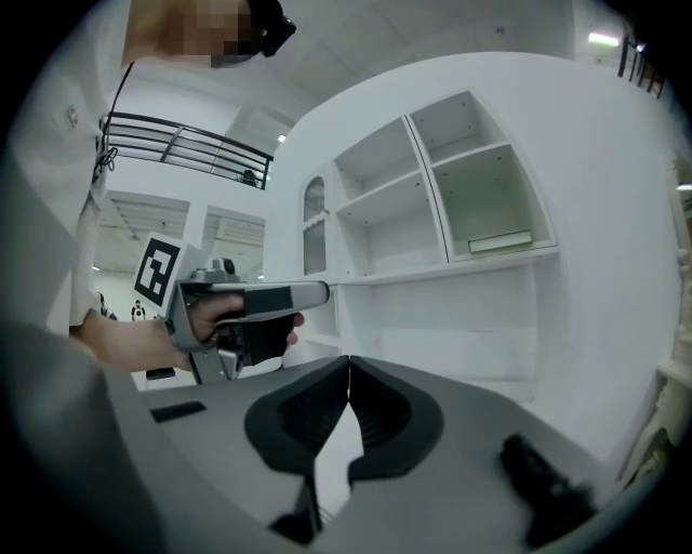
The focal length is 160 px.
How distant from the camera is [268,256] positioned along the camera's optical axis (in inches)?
72.53

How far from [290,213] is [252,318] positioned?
5.529ft

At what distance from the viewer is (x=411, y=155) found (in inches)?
27.61

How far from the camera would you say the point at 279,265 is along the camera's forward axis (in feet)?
5.305

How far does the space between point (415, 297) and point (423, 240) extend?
251 mm

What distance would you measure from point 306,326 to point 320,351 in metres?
0.155

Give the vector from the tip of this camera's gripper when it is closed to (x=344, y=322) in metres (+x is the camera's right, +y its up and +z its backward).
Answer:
(-0.004, -0.139, -0.549)

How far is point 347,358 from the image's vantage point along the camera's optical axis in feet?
0.340

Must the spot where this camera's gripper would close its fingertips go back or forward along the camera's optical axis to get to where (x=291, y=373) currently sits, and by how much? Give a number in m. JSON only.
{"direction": "back", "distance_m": 0.026}

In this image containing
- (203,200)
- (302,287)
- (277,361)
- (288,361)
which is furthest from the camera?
(203,200)

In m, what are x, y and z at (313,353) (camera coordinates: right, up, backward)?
(-0.180, -0.405, -0.805)

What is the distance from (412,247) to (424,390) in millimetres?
721

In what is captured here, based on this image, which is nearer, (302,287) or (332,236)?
(302,287)

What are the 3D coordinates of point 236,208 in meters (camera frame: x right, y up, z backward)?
(-1.481, 0.909, -1.851)

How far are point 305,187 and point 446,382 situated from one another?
103.7cm

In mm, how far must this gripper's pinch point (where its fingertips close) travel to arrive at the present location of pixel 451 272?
525

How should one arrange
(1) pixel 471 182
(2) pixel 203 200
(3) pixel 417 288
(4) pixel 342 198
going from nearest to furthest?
(1) pixel 471 182
(3) pixel 417 288
(4) pixel 342 198
(2) pixel 203 200

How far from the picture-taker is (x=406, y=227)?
2.396 ft

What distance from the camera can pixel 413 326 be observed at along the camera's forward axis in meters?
0.687

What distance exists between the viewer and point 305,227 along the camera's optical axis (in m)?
0.840

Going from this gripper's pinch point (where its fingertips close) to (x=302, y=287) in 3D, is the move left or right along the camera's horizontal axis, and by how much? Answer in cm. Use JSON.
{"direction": "left", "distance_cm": 2.9}

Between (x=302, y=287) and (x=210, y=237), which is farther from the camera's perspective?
(x=210, y=237)

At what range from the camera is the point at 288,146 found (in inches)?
75.59

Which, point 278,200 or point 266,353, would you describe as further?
point 278,200

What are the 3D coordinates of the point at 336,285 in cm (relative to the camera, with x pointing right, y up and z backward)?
(-4.3, -3.7, -67.8)

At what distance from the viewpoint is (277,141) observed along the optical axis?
3.339 meters
